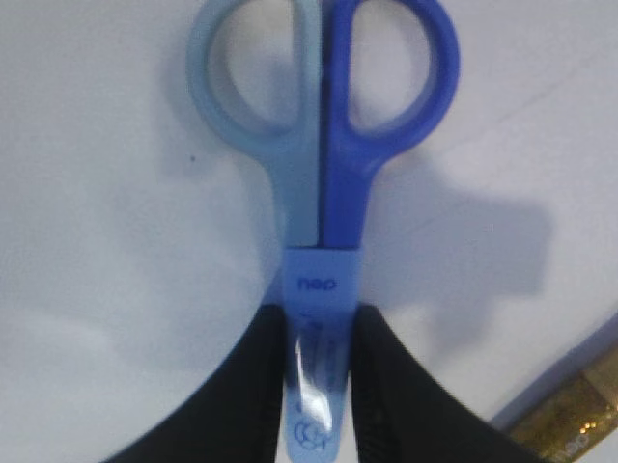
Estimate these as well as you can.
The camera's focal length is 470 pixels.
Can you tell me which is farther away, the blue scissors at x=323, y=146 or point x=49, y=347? I'd go with point x=49, y=347.
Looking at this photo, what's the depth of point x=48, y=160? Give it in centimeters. Roughly 9.9 cm.
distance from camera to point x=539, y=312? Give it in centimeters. Point x=539, y=312 sits about 11.2 cm away.
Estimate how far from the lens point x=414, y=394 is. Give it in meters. Estimated at 0.079 m.
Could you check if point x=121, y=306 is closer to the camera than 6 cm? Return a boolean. false
